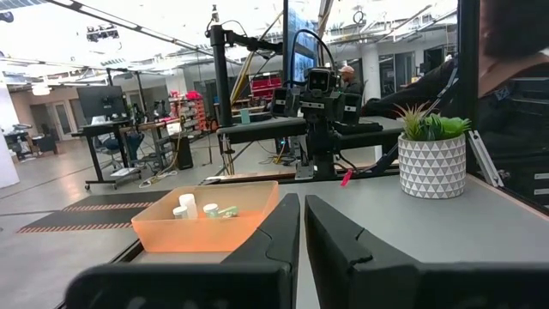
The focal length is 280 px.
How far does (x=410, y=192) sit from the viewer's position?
1.616 ft

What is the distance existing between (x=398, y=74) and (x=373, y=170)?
3384 mm

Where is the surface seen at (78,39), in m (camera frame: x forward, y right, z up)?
(3.764, -2.718, 1.619)

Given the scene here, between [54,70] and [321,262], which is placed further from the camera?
[54,70]

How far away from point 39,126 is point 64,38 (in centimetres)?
135.7

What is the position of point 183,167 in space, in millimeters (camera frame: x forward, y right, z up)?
(3322, -1121, -126)

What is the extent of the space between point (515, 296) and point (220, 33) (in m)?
0.767

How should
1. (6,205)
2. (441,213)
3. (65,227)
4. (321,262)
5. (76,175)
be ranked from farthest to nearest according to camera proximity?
(76,175) > (6,205) > (65,227) > (441,213) > (321,262)

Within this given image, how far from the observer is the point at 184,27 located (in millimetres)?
3839

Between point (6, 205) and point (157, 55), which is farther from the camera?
point (157, 55)

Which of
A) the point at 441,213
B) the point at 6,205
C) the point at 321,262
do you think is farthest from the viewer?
the point at 6,205

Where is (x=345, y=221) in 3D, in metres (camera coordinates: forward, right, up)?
(0.080, 0.020, -0.019)

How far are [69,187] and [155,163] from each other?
0.929m

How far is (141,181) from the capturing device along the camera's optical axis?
117.33 inches

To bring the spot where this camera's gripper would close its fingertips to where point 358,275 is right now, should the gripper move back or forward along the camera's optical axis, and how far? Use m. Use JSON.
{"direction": "back", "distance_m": 0.055}

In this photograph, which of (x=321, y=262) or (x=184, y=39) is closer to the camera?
(x=321, y=262)

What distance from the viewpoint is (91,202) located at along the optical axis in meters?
2.580

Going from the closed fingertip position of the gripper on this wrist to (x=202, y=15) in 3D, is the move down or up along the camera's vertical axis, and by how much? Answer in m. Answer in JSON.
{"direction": "up", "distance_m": 1.958}

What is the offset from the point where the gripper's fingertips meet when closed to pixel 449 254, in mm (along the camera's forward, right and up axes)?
(222, 198, -98)

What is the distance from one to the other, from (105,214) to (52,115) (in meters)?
2.783

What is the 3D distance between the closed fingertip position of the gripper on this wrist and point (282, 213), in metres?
0.025

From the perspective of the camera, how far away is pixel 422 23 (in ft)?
11.338

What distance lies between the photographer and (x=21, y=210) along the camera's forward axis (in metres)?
2.569

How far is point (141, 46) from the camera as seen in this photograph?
12.822 feet

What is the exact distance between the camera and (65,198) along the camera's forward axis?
8.968 ft

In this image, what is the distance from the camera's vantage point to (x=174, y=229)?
0.423 meters

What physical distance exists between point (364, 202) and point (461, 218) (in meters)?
0.142
